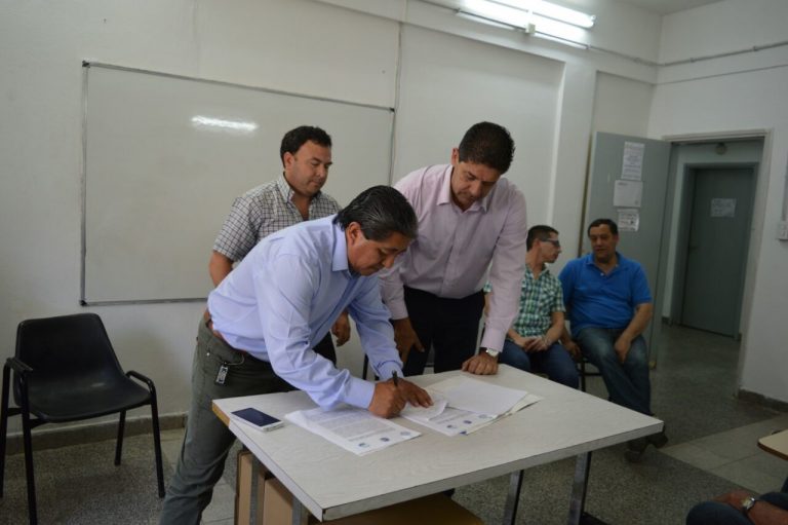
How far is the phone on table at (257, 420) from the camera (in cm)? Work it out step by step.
Edges: (237, 410), (278, 427)
True size ≈ 11.3 cm
Size in pixels = √((278 − 237)² + (427 − 410)²) = 44 px
Focal length ≈ 580 px
Depth = focal length × true size / size in pixels = 580 × 11.3 / 44 = 149.0 cm
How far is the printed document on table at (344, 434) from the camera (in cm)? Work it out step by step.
Edges: (285, 415), (420, 434)
True size ≈ 34.3 cm
Size in pixels = √((420 − 285)² + (434 − 415)²) = 136 px
Depth = focal length × true size / size in pixels = 580 × 34.3 / 136 = 146.3 cm
